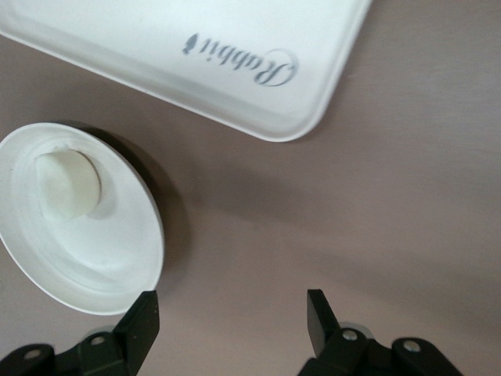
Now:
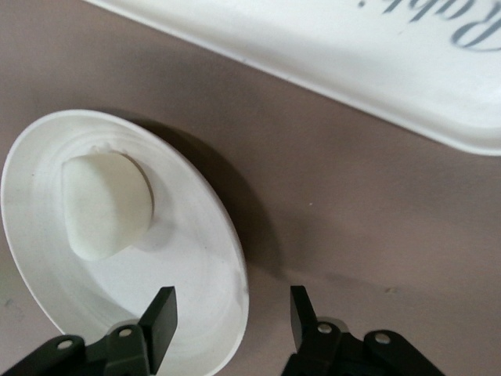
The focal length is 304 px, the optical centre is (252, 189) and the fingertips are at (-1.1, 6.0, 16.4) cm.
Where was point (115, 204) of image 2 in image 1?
[73, 184]
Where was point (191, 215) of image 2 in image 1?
[126, 191]
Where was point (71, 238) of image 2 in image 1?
[42, 207]
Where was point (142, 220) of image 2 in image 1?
[93, 195]
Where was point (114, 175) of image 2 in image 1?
[71, 165]
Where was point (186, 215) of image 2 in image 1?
[123, 191]
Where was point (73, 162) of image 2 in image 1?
[42, 157]
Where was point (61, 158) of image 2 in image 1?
[33, 155]
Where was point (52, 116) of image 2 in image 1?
[26, 127]
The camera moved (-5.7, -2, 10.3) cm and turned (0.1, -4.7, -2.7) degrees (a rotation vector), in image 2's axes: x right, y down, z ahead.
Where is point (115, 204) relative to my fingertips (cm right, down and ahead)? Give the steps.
Match in image 1: (73, 184)
Lens distortion: small
Corrected for the turn = (73, 184) rotated by (-0.1, 4.7, 2.7) degrees = (105, 177)
Shift in y = 177 - 204 = -27 px
Pixels from centre = 177 - 189 = -12 px
Depth = (focal length * move down - pixels from centre * move ahead) / shift = (304 * (-2) - (-12) * 10.3) / (-27) = (-608 - (-123.6)) / (-27) = -484.4 / (-27) = 17.9 cm
Right of the camera = (x - centre x) * depth / focal length = (115 - 252) * 17.9 / 304 = -8.1 cm
Down from the camera = (y - centre y) * depth / focal length = (204 - 189) * 17.9 / 304 = 0.9 cm
From the fingertips = (right, down, depth) - fingertips = (-8.1, 0.9, 17.9) - (-1.1, 6.0, 16.4) = (-7.0, -5.1, 1.5) cm
Would closing now pinch that exact spot? no
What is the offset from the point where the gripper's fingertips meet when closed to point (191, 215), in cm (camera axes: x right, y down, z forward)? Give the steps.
Match in image 1: (126, 191)
Lens distortion: small
Corrected for the turn = (126, 191) rotated by (-0.1, 4.7, 2.7) degrees = (154, 186)
Shift in x = 154 - 191 = -37 px
Pixels from centre = 154 - 252 = -98 px
Depth = (focal length * move right - pixels from centre * move ahead) / shift = (304 * (-5.7) - (-98) * 10.3) / (-37) = (-1732.8 - (-1009.4)) / (-37) = -723.4 / (-37) = 19.6 cm
Right of the camera = (x - centre x) * depth / focal length = (191 - 252) * 19.6 / 304 = -3.9 cm
Down from the camera = (y - centre y) * depth / focal length = (215 - 189) * 19.6 / 304 = 1.7 cm
From the fingertips = (right, down, depth) - fingertips = (-3.9, 1.7, 19.6) - (-1.1, 6.0, 16.4) = (-2.8, -4.3, 3.2) cm
Would closing now pinch that exact spot? no
